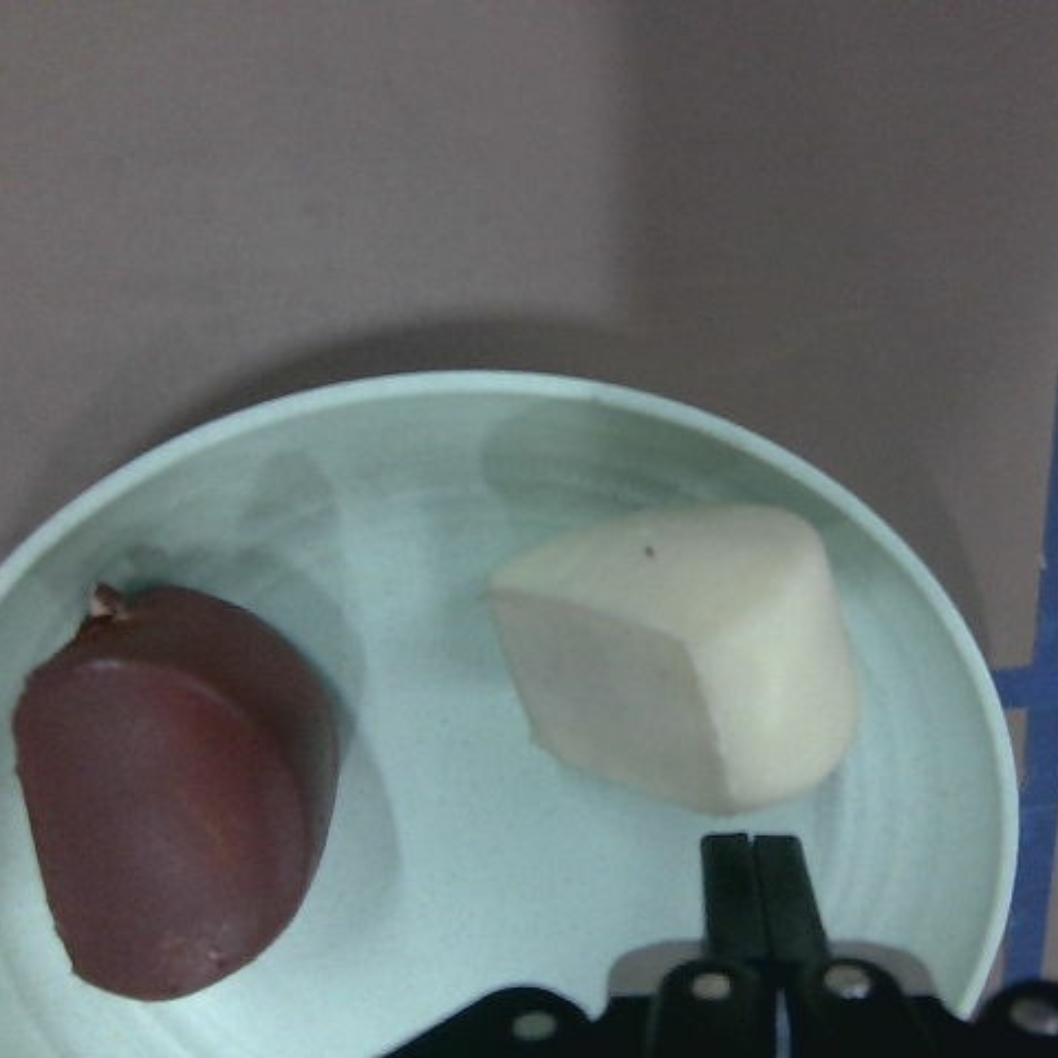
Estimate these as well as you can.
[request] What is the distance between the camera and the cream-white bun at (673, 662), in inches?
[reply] about 6.2 in
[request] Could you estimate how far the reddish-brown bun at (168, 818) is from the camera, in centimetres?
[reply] about 15.2 cm
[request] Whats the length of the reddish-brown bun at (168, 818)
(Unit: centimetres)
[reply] about 6.5 cm
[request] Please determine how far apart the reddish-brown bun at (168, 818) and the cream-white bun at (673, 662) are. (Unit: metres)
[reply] about 0.079 m
